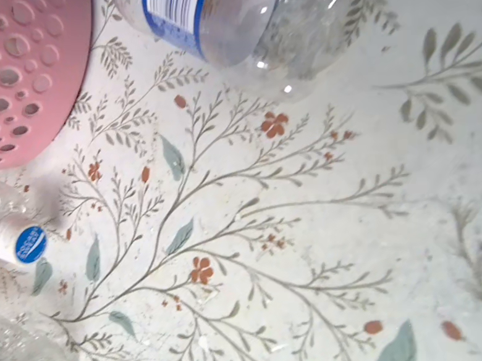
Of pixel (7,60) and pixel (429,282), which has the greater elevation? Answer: pixel (7,60)
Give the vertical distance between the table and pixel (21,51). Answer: 6.0 cm
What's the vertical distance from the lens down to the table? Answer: 20.8 cm
